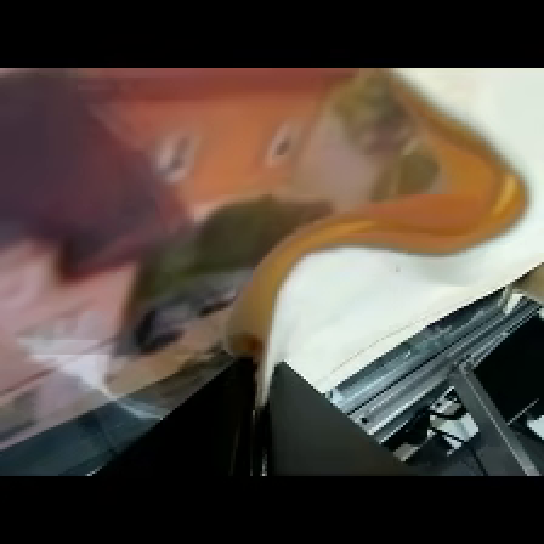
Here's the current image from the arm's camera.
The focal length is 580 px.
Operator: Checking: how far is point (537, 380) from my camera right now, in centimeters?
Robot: Somewhere near 63.7 centimeters.
